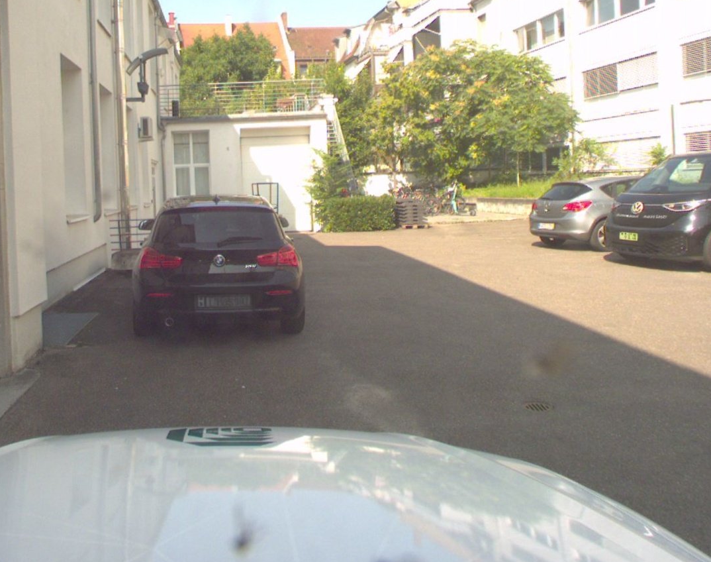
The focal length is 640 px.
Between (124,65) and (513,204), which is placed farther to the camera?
(513,204)

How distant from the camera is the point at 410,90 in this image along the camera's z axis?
28.6 metres

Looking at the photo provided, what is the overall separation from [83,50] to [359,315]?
249 inches

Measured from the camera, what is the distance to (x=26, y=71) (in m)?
5.03

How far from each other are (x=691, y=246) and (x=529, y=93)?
57.1ft

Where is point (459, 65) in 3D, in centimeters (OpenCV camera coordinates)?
(441, -940, 2916)

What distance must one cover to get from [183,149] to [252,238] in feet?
54.9

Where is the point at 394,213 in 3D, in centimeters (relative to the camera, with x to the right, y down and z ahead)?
(107, -214, 2104)

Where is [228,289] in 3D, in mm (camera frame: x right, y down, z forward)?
(-1219, 90, 6057)

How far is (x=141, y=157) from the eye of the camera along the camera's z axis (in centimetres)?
1620

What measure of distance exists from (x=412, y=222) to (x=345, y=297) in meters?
12.8

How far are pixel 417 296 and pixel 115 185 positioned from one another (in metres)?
6.97

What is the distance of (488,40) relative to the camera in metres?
36.4

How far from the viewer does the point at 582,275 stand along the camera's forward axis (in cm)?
1096

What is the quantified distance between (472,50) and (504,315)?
24658 millimetres

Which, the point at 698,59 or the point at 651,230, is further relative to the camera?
the point at 698,59

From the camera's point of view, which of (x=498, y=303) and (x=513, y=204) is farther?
(x=513, y=204)

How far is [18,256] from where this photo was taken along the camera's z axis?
490cm

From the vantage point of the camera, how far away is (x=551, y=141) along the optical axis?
106 ft

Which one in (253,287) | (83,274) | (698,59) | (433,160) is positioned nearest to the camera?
(253,287)

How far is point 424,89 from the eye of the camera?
94.8 feet

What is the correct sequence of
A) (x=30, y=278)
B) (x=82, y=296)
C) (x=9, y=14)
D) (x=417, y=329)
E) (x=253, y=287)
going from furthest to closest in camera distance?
(x=82, y=296) → (x=417, y=329) → (x=253, y=287) → (x=30, y=278) → (x=9, y=14)

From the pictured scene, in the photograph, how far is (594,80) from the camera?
3007 cm
